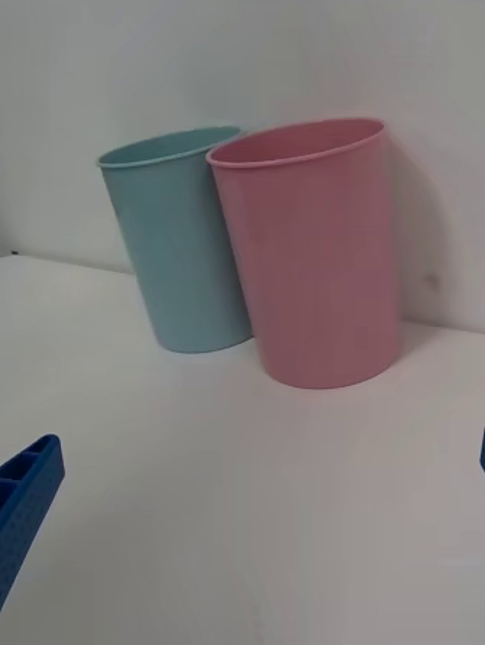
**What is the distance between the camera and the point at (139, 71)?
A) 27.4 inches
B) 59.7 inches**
A

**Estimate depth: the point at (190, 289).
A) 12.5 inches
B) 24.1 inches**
B

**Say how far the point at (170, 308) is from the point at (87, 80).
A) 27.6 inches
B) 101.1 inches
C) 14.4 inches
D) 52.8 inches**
C

